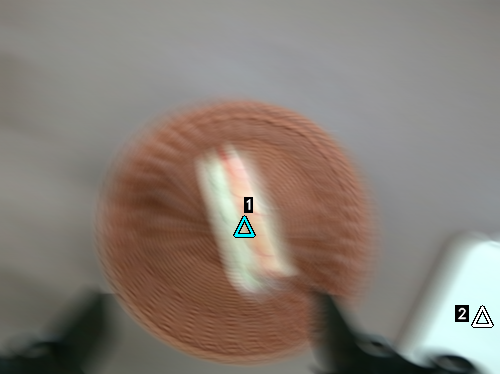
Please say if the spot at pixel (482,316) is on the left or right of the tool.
right
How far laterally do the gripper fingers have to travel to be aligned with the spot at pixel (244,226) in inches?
0.6 in right
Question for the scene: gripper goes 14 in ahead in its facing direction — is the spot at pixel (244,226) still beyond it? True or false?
false
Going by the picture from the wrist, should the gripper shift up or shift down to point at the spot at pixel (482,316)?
down
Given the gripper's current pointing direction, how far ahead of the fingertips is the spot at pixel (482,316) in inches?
approx. 9.7 in
